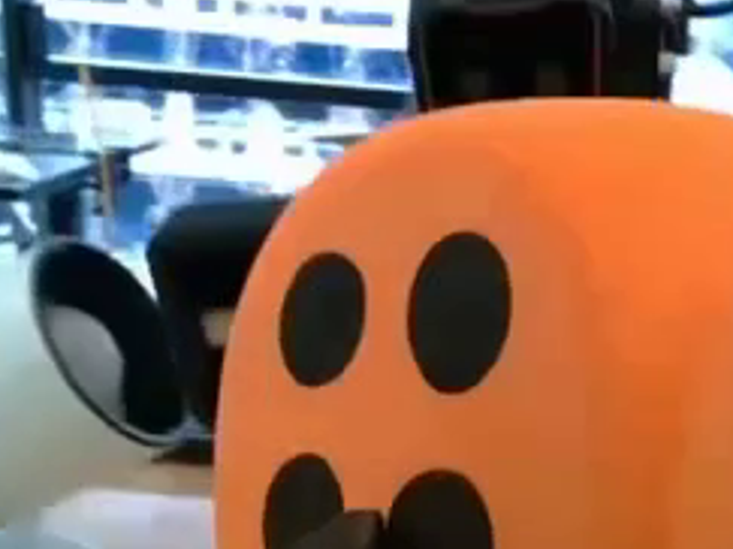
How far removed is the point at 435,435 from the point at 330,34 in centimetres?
297.4

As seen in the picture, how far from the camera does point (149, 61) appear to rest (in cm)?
311.3

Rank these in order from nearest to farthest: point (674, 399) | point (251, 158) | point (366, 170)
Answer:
point (674, 399) → point (366, 170) → point (251, 158)

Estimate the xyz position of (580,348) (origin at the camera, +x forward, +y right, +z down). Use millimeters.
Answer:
(99, 22, 8)

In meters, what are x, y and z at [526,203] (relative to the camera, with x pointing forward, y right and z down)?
(0.106, 0.018, -0.008)

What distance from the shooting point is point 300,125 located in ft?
10.047

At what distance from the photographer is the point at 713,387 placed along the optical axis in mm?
96

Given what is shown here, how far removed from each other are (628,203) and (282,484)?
0.184 feet

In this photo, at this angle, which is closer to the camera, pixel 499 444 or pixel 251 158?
pixel 499 444

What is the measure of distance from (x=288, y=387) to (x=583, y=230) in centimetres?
4.5

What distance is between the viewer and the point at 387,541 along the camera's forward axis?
109mm

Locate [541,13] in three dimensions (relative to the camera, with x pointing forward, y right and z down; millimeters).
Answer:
(241, 43, -63)

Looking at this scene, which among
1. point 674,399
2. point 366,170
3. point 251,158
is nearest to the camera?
point 674,399

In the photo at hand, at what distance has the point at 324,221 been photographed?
5.02 inches

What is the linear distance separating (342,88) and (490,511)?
2.971 meters

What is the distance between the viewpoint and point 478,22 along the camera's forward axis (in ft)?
0.808

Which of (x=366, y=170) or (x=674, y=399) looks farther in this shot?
(x=366, y=170)

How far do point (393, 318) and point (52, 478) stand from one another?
0.372m

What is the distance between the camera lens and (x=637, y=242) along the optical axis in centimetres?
10.0

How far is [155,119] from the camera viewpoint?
314.3cm

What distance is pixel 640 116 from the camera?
0.110 m

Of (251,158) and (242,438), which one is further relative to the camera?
(251,158)
